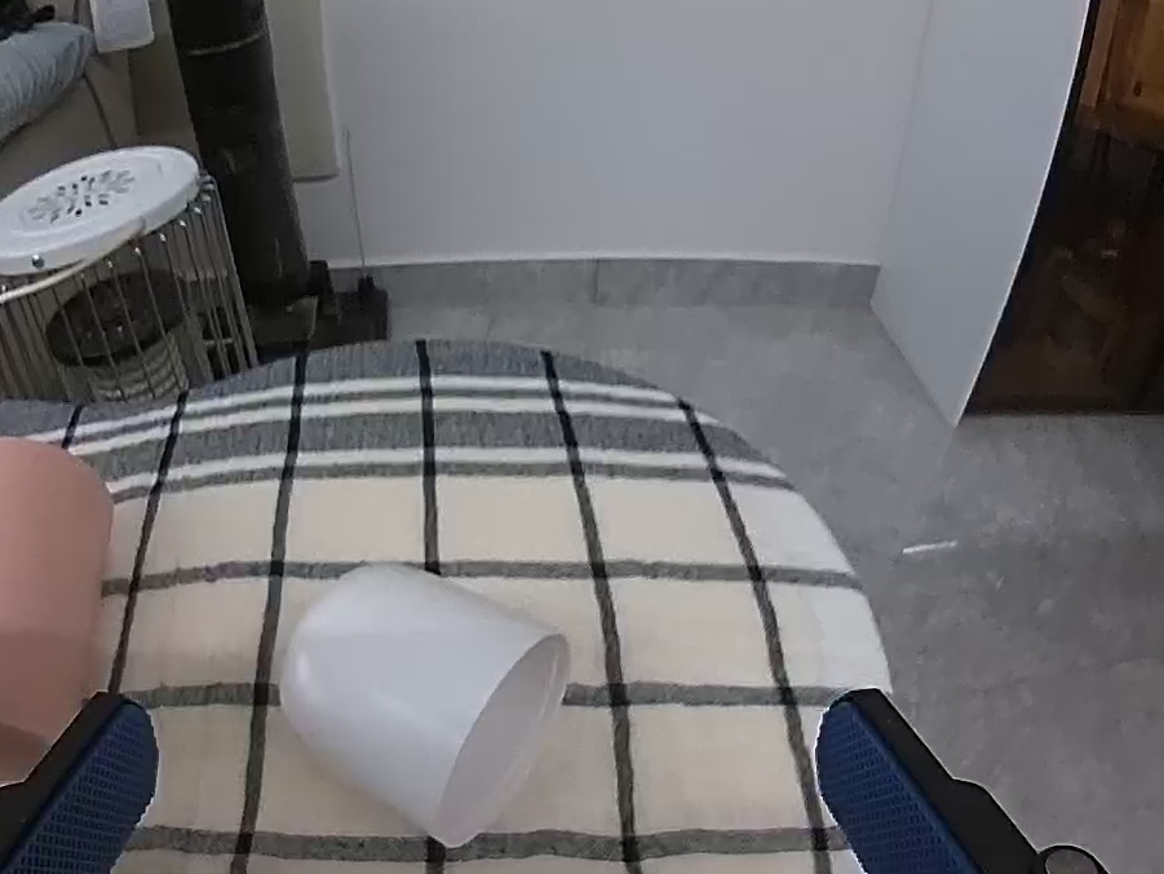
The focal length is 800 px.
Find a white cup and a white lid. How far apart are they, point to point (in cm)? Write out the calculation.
White cup: pixel (412, 682), depth ~ 19.9 cm
White lid: pixel (97, 203), depth ~ 50.0 cm
Gap across the image ~ 35.5 cm
Depth gap = 50.0 - 19.9 = 30.1 cm
Distance = sqrt(gap across the image**2 + depth gap**2) = sqrt(35.5**2 + 30.1**2) = 46.5 cm
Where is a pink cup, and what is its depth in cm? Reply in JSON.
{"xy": [4, 665], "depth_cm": 21.3}
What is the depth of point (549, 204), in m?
1.24
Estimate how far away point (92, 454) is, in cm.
36.1
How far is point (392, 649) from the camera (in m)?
0.21
